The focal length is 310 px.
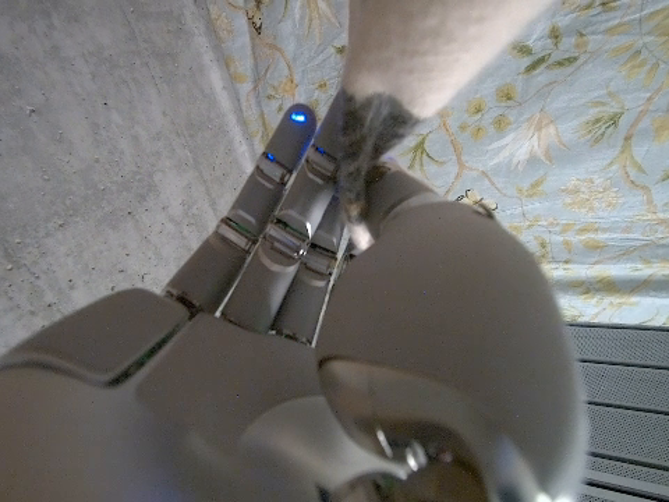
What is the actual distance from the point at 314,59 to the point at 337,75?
0.187ft

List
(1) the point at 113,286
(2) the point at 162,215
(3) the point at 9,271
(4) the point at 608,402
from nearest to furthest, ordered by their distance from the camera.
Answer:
(3) the point at 9,271 < (1) the point at 113,286 < (2) the point at 162,215 < (4) the point at 608,402

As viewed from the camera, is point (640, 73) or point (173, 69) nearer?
point (640, 73)

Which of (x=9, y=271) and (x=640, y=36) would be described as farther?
(x=640, y=36)

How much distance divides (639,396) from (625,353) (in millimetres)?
189

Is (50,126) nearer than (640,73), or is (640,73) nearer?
(50,126)

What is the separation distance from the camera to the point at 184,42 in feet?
2.099

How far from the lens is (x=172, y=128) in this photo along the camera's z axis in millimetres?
604

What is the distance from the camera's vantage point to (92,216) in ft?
1.506

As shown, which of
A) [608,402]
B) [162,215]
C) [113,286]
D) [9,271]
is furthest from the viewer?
[608,402]

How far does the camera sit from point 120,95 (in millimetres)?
509

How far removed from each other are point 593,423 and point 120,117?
68.51 inches

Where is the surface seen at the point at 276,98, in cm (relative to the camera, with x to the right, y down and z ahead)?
(-13.3, -31.7, 70.1)

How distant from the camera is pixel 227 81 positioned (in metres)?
0.716

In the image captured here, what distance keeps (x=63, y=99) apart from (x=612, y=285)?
103.9cm

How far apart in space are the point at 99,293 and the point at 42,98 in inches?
10.45

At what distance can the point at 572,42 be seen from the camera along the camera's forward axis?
20.47 inches

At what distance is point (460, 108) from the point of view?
60.9 centimetres

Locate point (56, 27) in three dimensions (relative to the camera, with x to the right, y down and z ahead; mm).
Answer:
(-398, -295, 424)

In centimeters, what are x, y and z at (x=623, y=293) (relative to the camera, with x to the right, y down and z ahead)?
(59.8, 8.3, 68.8)

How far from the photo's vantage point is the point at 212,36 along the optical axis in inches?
26.55

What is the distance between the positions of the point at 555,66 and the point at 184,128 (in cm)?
67.8

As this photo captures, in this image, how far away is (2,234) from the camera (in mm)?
359
